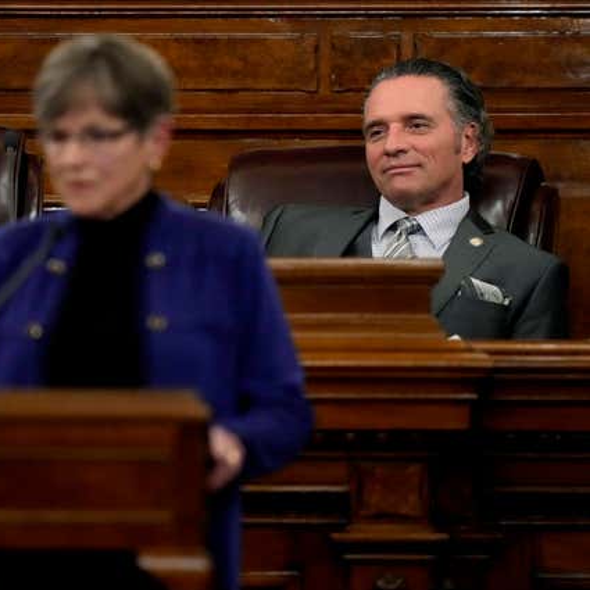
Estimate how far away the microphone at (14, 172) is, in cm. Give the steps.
Edge pixels: (14, 129), (14, 220)
Actual span across the view ≈ 12.7 cm
Span in the image = 220 - 129 = 91 px
Focal length ≈ 5990 px
Depth = focal length × actual span / span in the image = 5990 × 12.7 / 91 = 836.0 cm
